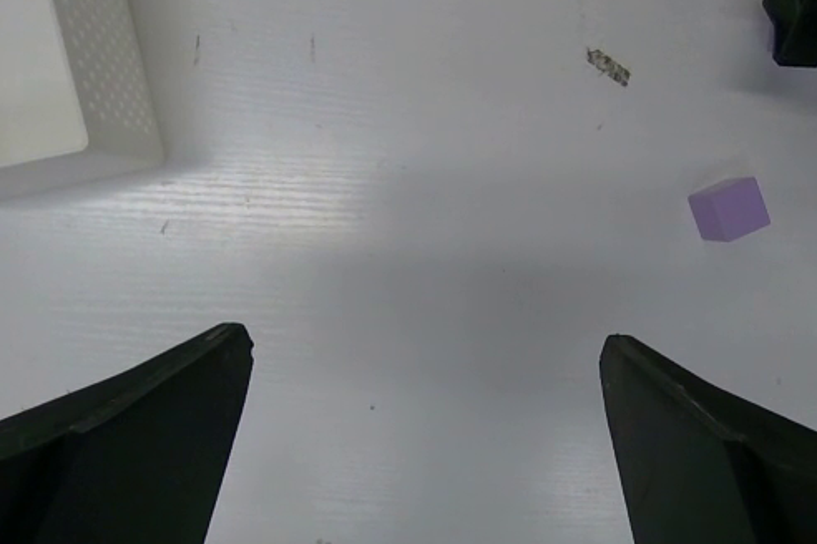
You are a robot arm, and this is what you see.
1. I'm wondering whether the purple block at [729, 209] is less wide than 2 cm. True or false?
false
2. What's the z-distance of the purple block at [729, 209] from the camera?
37.6 cm
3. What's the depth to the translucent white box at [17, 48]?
35.4 cm
